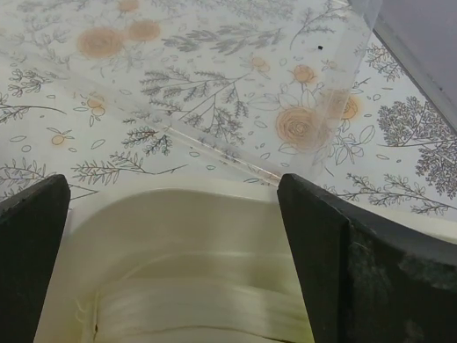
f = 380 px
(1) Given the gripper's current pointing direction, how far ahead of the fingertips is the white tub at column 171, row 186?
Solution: Still 8 millimetres.
